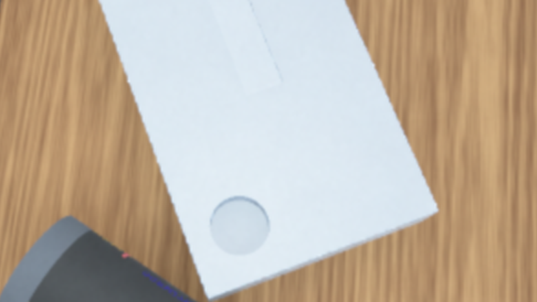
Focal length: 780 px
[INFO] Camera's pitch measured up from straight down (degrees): 14
